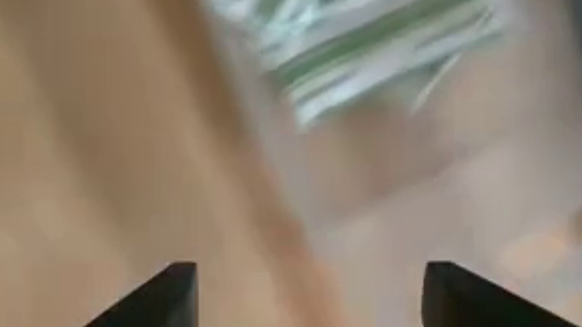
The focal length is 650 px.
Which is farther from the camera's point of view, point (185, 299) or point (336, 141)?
point (336, 141)

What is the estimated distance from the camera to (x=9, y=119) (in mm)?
195

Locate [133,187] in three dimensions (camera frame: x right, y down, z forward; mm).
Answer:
(-51, 8, 209)

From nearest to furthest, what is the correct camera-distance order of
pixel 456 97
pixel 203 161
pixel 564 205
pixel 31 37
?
1. pixel 31 37
2. pixel 203 161
3. pixel 456 97
4. pixel 564 205

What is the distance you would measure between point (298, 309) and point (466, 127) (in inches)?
3.56

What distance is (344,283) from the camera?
0.237 m

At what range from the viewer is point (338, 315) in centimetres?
23.8

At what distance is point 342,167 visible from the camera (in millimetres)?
229

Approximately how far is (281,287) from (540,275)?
0.107 meters

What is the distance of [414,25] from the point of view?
21.6cm

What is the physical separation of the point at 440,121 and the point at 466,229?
43 mm

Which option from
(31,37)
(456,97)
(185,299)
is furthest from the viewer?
(456,97)

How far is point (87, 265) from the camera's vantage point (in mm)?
208

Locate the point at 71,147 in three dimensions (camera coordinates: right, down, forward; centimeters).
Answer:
(-6.9, -0.5, 20.1)

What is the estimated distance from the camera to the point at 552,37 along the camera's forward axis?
0.245m

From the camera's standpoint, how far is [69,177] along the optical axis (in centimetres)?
20.2

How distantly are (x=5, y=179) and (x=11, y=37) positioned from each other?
0.143 ft

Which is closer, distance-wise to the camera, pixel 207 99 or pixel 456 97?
pixel 207 99

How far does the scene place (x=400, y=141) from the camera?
23.4 centimetres

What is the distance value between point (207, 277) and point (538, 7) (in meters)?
0.154

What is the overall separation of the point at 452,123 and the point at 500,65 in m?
0.028

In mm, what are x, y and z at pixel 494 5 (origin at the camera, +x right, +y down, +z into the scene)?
(66, -52, 216)

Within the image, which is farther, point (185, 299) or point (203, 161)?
point (203, 161)
